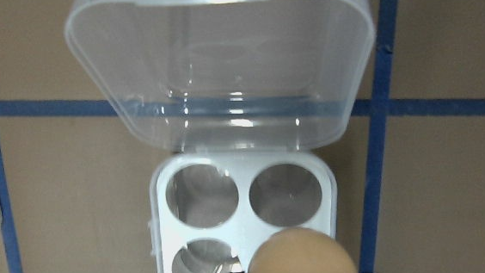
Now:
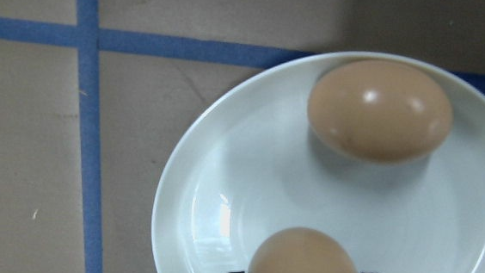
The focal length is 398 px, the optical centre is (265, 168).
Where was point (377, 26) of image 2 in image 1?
out of view
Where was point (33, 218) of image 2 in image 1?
out of view
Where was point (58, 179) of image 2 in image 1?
out of view
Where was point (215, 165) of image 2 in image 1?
out of view
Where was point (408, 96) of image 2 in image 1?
out of view
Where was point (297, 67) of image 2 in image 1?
out of view
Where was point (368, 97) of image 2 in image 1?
out of view
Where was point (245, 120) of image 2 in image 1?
out of view
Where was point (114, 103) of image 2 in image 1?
out of view
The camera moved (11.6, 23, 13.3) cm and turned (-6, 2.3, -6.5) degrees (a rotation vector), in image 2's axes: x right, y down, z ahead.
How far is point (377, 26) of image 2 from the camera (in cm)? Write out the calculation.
Match in image 1: out of view, so can't triangulate
Estimated depth: about 17.7 cm
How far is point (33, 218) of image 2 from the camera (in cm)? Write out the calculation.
Match in image 1: out of view, so can't triangulate
Estimated depth: about 21.5 cm
